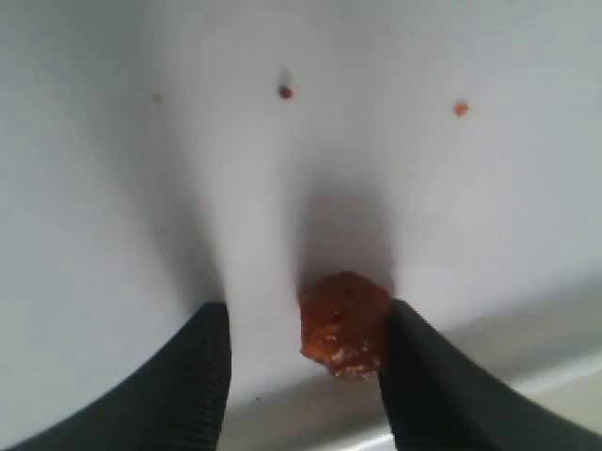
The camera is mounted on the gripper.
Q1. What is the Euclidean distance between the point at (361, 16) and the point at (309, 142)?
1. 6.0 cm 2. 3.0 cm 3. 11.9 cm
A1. 2

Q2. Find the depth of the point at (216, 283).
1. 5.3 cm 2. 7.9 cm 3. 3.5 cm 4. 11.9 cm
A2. 4

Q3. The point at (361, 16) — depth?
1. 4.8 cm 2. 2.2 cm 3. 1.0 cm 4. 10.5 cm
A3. 4

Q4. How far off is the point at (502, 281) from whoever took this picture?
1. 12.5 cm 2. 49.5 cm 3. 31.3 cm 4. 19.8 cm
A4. 1

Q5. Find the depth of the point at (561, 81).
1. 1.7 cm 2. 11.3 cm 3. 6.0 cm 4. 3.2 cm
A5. 2

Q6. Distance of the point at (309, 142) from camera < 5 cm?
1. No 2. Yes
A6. 1

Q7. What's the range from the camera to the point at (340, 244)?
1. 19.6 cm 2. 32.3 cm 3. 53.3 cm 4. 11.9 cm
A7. 4

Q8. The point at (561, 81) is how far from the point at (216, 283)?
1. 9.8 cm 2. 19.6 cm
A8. 1

